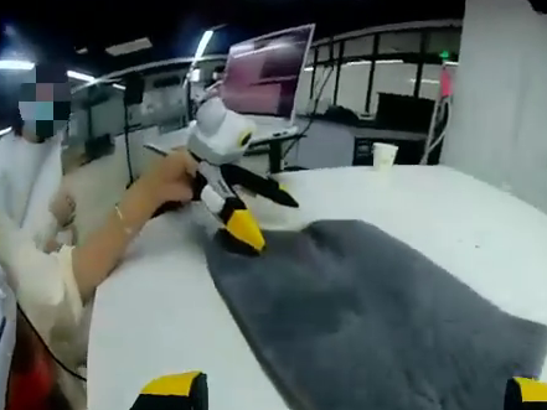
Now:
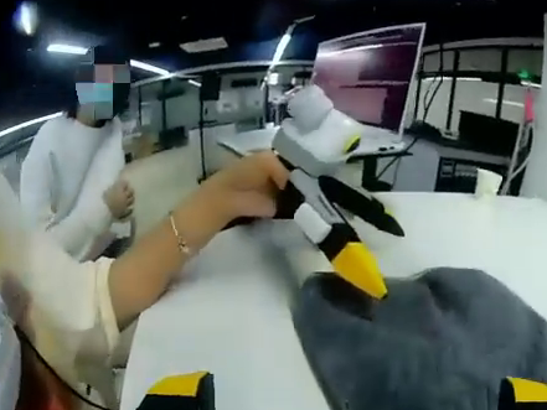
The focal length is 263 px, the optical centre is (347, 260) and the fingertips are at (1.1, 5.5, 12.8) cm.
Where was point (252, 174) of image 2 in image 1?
[173, 167]
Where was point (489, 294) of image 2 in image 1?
[361, 235]
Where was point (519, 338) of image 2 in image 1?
[390, 266]
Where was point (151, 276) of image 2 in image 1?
[103, 256]
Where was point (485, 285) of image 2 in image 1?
[359, 229]
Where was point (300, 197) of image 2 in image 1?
[205, 181]
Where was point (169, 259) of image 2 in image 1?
[116, 240]
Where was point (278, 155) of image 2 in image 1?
[191, 151]
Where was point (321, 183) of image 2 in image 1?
[223, 170]
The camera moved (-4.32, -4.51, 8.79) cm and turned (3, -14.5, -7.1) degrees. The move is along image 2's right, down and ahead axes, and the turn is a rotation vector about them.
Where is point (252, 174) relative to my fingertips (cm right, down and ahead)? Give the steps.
Same point in image 1: (173, 167)
Lens distortion: too large to triangulate
Depth ≈ 24.5 cm
Right of the camera ≈ -9.7 cm
Down from the camera ≈ -8.9 cm
From the fingertips = (right, down, depth) − fingertips = (-9.7, -8.9, 24.5) − (1.1, 5.5, 12.8) = (-10.8, -14.4, 11.7) cm
If I closed now, would that point be between the fingertips? no
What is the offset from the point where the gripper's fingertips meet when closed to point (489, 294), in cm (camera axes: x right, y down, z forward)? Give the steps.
Same point in image 1: (361, 235)
Lens distortion: too large to triangulate
Depth ≈ 27.9 cm
Right of the camera ≈ 16.8 cm
Down from the camera ≈ 4.0 cm
From the fingertips = (right, down, depth) − fingertips = (16.8, 4.0, 27.9) − (1.1, 5.5, 12.8) = (15.7, -1.5, 15.1) cm
If I closed now, would that point be between the fingertips? no
